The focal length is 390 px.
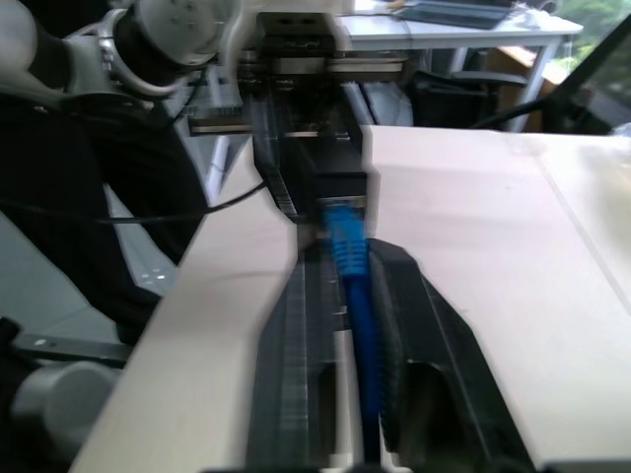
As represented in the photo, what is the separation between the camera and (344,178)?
0.415 ft

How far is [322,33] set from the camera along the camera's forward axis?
0.158 m

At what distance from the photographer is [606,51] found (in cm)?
81.6

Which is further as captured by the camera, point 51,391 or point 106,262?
point 106,262

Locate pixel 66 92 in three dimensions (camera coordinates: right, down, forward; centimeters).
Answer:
(-17.0, -10.0, 26.8)

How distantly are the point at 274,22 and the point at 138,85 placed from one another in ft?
0.534

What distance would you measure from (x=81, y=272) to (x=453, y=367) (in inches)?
34.58

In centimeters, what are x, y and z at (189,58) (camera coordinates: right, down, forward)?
(-8.3, -12.1, 26.4)

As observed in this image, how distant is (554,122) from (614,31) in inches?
7.89

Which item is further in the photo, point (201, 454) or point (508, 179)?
point (508, 179)

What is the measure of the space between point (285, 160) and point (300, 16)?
0.070 m

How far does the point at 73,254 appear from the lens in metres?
0.757

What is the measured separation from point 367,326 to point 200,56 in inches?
9.87

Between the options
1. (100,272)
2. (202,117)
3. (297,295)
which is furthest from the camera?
(100,272)

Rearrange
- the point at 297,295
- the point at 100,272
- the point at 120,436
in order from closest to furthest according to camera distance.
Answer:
1. the point at 297,295
2. the point at 120,436
3. the point at 100,272

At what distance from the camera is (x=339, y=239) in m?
0.095

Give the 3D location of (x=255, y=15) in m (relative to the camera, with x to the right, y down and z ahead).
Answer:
(-0.023, -0.093, 0.163)

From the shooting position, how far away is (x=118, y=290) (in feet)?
2.781

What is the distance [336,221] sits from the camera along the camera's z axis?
0.341ft

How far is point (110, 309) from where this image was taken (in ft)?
2.824

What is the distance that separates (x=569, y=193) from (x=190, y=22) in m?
0.427

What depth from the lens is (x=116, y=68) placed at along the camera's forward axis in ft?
0.883

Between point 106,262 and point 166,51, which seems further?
point 106,262
